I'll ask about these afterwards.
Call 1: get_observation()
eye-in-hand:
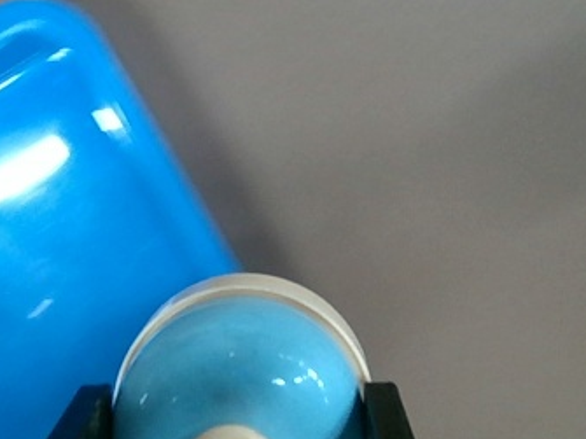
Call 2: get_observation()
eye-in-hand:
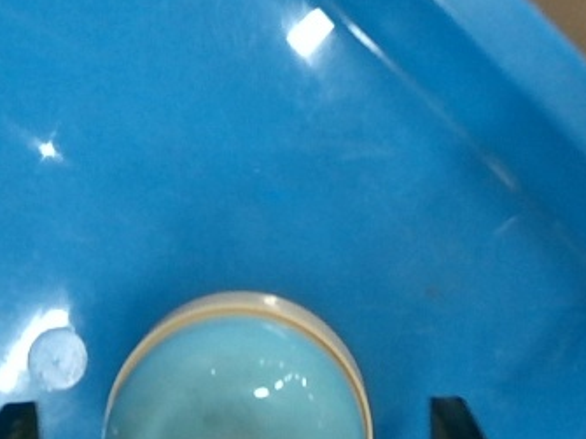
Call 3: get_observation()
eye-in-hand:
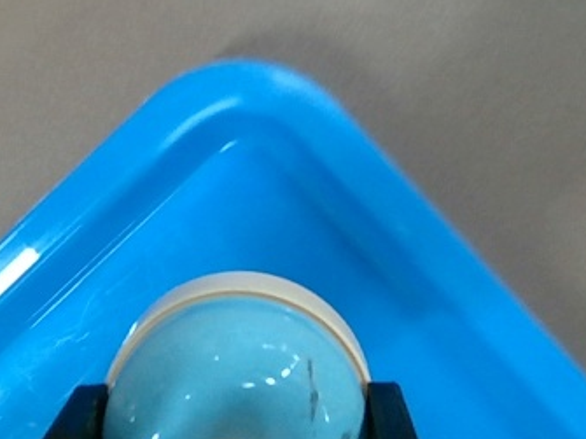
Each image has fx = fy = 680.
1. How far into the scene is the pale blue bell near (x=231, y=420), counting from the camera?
Around 0.130m.
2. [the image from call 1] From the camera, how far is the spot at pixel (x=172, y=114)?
Approximately 0.332m.
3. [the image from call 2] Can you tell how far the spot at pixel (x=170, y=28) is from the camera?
The spot at pixel (x=170, y=28) sits about 0.170m away.
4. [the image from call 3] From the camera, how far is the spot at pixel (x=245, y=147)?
I'd estimate 0.217m.
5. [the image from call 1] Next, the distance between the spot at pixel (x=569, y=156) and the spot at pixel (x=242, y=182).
~0.159m
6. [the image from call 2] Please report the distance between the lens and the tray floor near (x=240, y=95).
Roughly 0.172m from the viewpoint.
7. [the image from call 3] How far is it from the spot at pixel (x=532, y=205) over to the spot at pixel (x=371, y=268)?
Estimated: 0.058m.
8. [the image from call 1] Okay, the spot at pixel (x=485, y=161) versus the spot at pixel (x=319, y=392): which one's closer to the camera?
It's the spot at pixel (x=319, y=392).
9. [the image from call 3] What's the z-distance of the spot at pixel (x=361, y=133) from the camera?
Estimated at 0.191m.
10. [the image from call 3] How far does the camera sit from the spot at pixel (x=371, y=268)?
0.226m from the camera.
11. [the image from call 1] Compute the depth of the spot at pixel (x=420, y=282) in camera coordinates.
0.347m from the camera.
